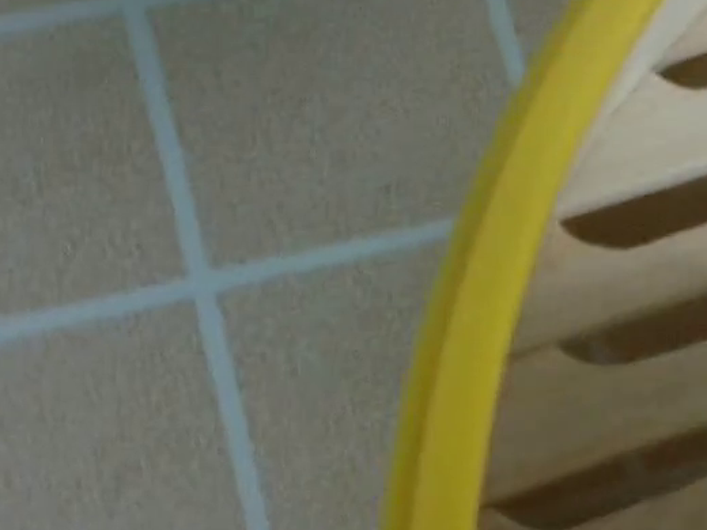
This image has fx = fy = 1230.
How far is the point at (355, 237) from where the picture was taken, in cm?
~16.8 cm
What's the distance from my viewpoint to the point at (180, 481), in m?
~0.158 m
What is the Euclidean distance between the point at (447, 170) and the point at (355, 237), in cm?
~1.6 cm
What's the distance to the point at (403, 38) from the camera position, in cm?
~17.7 cm
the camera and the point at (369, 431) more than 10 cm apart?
yes
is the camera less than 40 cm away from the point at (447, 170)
yes
